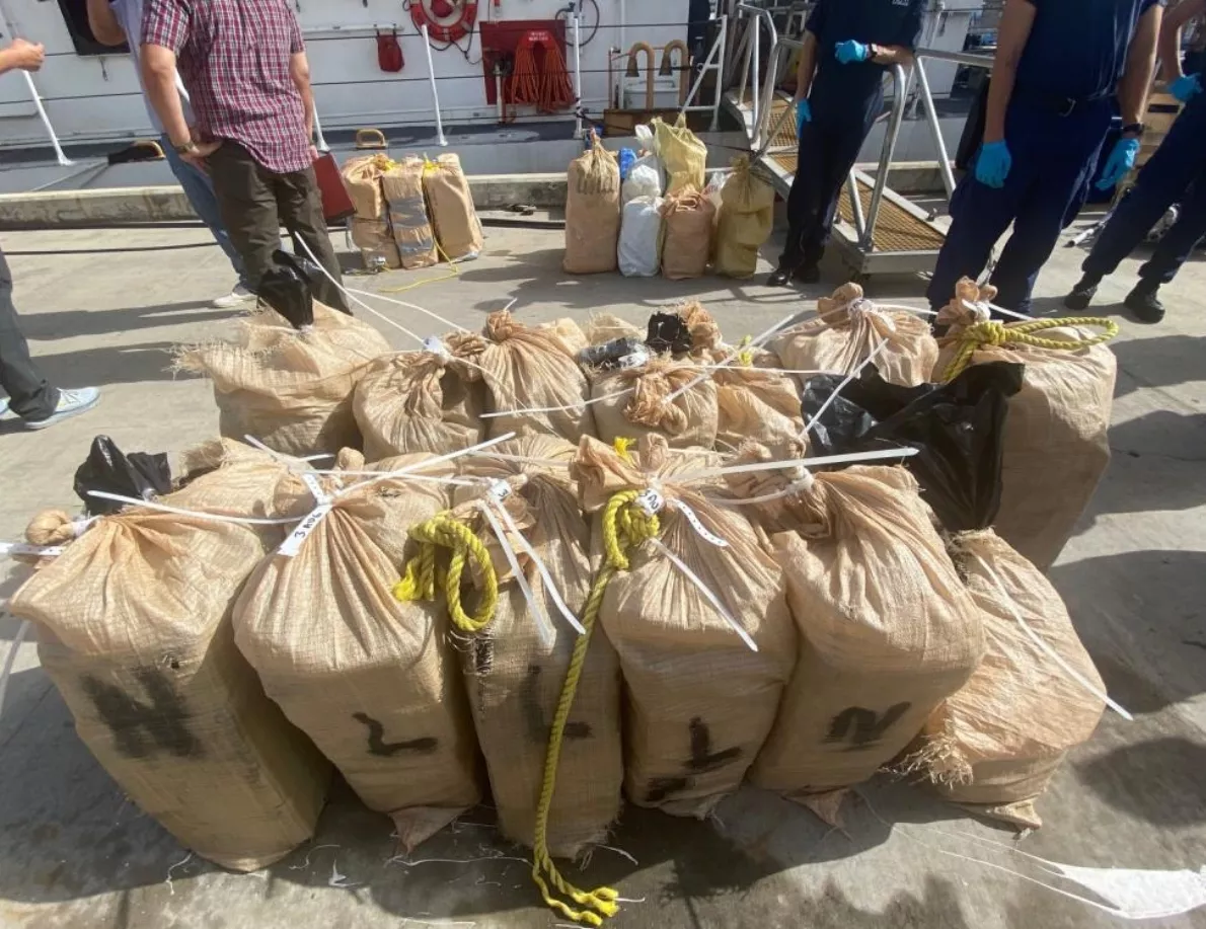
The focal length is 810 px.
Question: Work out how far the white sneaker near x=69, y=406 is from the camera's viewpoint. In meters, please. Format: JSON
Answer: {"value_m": 2.58}

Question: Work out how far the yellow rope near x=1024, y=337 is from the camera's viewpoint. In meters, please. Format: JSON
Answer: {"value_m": 1.52}

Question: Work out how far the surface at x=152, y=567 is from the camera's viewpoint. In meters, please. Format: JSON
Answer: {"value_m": 1.13}

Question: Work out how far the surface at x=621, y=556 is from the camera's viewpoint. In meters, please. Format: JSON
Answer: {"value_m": 1.11}

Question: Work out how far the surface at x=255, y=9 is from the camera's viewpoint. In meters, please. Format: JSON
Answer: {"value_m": 2.34}

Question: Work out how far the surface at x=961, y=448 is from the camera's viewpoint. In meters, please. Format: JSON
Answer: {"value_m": 1.23}

